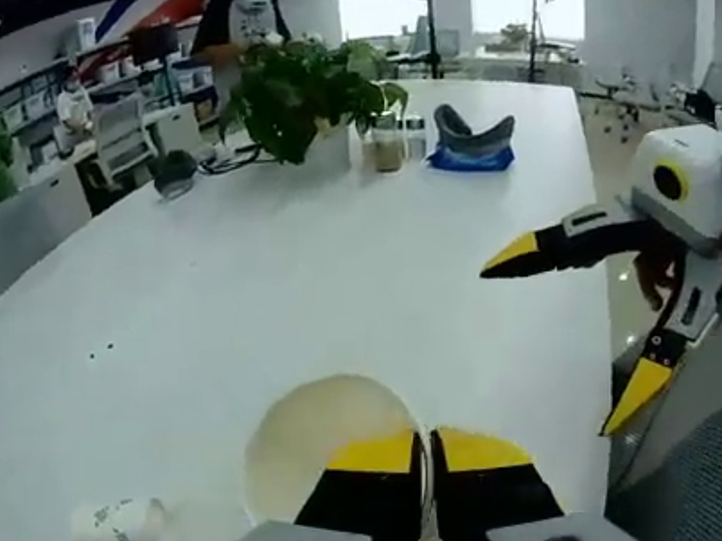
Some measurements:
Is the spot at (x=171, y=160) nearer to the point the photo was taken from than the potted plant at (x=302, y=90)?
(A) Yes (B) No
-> B
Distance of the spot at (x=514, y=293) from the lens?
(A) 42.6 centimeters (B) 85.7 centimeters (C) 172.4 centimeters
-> A
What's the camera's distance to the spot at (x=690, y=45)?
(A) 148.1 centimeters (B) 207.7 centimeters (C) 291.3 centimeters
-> C
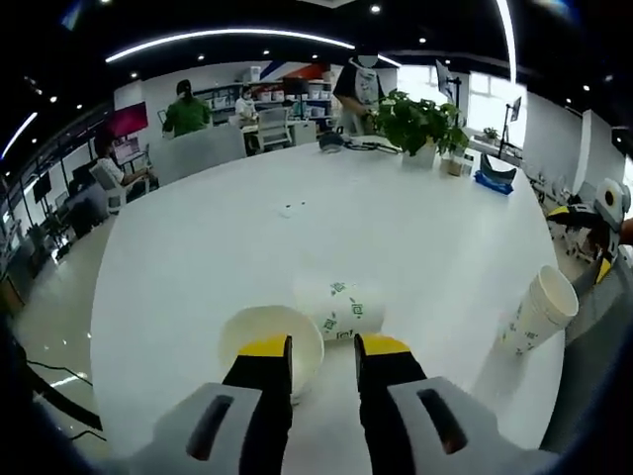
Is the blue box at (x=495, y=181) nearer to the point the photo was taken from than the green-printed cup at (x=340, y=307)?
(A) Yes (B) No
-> B
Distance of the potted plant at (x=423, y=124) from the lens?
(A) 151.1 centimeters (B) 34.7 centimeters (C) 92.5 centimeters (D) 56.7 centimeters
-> D
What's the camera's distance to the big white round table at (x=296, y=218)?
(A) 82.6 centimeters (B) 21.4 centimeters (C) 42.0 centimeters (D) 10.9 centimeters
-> C
